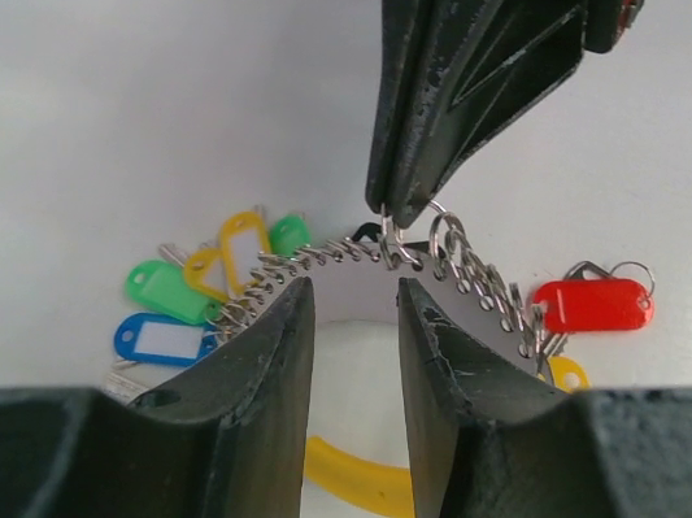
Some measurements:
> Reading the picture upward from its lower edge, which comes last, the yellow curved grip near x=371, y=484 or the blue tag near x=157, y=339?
the blue tag
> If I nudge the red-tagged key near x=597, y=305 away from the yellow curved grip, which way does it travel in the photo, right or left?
right
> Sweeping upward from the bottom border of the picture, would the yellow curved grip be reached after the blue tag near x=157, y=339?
no
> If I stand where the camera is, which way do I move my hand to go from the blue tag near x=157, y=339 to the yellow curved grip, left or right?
right
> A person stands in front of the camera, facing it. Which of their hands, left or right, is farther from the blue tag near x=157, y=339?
left
